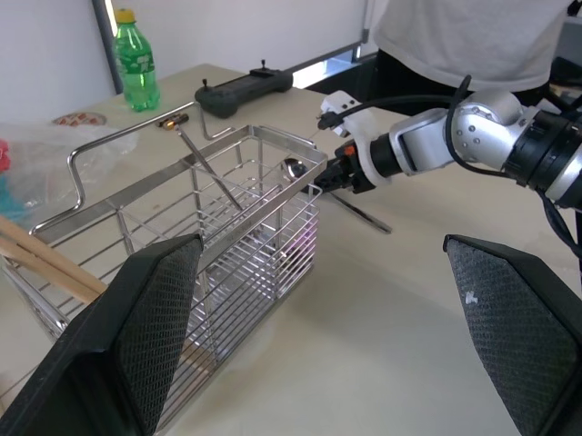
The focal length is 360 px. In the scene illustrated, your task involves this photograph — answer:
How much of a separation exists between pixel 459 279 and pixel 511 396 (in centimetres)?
3.0

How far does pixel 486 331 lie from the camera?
0.273 ft

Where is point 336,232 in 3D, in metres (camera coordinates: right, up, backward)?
(0.052, -0.017, -0.411)

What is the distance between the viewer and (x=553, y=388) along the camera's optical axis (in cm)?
6.1

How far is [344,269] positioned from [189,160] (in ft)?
0.616

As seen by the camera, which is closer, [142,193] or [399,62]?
[142,193]

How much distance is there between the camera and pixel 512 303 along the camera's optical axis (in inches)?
2.83

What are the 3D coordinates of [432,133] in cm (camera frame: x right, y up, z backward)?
(12.7, 7.5, -32.2)

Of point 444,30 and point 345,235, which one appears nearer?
point 345,235

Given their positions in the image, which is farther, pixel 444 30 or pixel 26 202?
pixel 444 30

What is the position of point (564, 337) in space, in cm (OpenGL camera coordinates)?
(4.6, -2.0, -5.9)

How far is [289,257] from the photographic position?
30.6cm

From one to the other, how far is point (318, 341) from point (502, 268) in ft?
0.824

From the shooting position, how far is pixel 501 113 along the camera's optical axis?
0.922 feet

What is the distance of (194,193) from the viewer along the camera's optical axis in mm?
288

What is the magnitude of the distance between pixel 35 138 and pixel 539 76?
36.66 inches

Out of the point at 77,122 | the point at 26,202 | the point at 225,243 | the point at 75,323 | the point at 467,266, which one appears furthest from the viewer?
the point at 77,122

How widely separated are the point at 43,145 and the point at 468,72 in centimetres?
80.5

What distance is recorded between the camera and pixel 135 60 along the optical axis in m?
0.596

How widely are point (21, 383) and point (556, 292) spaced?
341mm

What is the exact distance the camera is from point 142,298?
0.065 metres

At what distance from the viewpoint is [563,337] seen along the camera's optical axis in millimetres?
60

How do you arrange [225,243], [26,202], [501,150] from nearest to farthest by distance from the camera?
[225,243], [501,150], [26,202]
